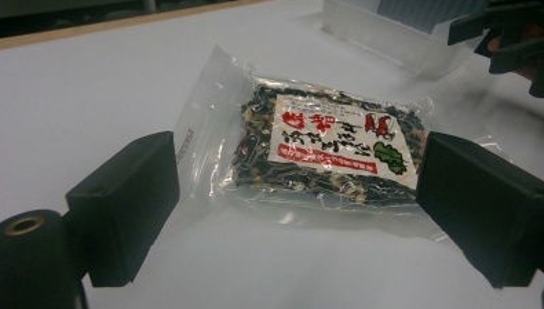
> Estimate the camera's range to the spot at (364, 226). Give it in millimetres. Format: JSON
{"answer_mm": 209}
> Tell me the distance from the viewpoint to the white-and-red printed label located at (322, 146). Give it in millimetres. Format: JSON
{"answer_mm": 240}
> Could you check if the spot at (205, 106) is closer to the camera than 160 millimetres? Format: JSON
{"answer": false}
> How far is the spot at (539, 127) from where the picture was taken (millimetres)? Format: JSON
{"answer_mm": 361}
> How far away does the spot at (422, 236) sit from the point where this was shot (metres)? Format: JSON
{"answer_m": 0.21}
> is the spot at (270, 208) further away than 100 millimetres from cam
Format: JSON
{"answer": true}
